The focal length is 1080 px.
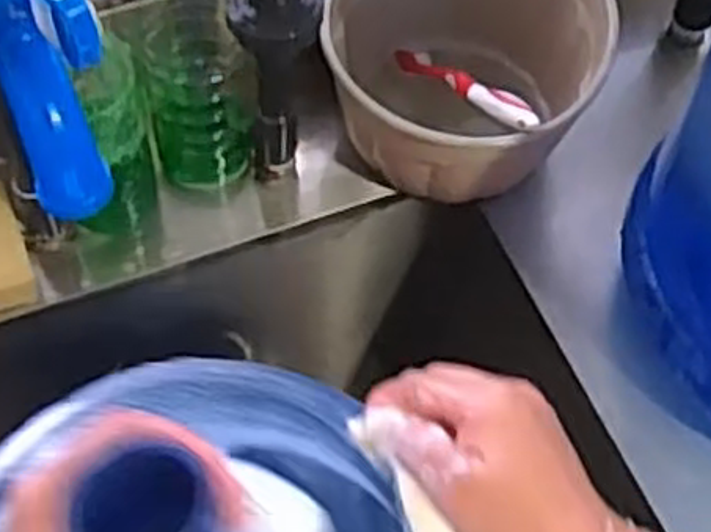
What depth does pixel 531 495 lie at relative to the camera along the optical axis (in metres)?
0.452

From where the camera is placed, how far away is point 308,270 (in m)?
1.232

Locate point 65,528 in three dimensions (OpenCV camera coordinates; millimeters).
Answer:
(-100, 90, 367)

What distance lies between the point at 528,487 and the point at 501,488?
1.1cm

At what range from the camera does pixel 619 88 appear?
2.671 ft

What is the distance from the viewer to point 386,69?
73.3 centimetres

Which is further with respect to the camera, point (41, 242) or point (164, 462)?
point (41, 242)

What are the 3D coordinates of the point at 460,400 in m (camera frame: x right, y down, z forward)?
(0.046, 0.060, 0.478)

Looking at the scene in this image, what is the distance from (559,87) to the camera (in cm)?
71.0

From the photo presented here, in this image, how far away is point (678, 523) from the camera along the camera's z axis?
0.585m

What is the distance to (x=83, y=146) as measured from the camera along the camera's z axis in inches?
11.04

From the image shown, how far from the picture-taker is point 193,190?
72.6 centimetres

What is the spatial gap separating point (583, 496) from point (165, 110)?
1.170 feet

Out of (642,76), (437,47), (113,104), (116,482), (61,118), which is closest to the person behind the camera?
(61,118)

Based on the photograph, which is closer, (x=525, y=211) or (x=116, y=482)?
(x=116, y=482)

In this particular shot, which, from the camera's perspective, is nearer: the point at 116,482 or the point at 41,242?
the point at 116,482

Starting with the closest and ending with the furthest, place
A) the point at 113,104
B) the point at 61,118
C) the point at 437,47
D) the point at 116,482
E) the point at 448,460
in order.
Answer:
1. the point at 61,118
2. the point at 116,482
3. the point at 448,460
4. the point at 113,104
5. the point at 437,47

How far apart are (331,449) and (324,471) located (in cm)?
1.4

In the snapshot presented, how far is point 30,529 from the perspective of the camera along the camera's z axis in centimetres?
37.4

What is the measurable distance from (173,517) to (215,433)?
0.394ft

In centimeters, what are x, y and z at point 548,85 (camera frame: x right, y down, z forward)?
(12.7, -11.9, 71.5)

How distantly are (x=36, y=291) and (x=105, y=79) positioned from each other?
0.519 feet

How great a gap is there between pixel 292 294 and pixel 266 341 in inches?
2.53
